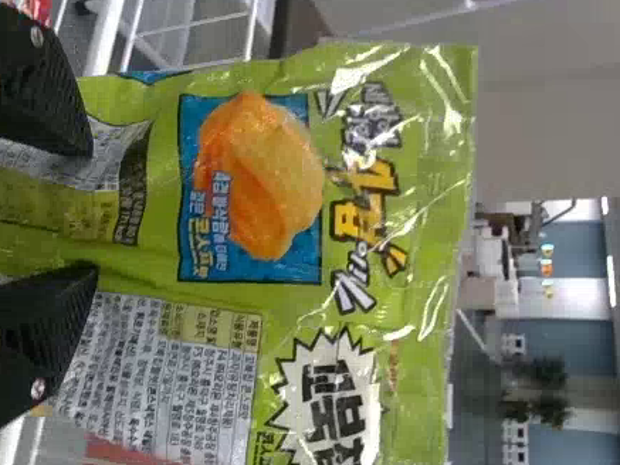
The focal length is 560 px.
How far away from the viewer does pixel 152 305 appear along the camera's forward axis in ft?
0.519

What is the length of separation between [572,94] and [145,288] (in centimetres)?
149.0

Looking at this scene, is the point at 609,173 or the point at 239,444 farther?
the point at 609,173

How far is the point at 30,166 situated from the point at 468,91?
0.442 ft

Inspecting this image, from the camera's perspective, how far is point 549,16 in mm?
1365

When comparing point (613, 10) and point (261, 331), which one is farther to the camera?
point (613, 10)

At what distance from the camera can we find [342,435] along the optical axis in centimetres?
15.1

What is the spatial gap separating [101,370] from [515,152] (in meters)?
1.666

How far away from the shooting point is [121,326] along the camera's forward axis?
6.21 inches

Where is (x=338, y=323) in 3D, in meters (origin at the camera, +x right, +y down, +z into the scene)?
(0.008, 0.025, 0.153)

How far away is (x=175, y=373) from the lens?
153 millimetres

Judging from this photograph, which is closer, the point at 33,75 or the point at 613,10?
the point at 33,75

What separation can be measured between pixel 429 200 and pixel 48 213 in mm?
113

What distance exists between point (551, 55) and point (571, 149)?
334 mm

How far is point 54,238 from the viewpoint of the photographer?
0.167 m

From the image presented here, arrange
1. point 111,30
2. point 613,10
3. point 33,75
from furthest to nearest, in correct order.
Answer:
point 613,10, point 111,30, point 33,75

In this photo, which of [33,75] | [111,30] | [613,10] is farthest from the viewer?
[613,10]

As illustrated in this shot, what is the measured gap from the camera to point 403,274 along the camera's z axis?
0.512ft

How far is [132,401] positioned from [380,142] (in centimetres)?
9.9

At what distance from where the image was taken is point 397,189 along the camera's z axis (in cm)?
15.7

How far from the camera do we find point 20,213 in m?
0.170

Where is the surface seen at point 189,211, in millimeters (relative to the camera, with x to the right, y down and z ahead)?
(-34, -6, 158)

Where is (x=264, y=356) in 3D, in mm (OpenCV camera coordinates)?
(-12, 34, 153)
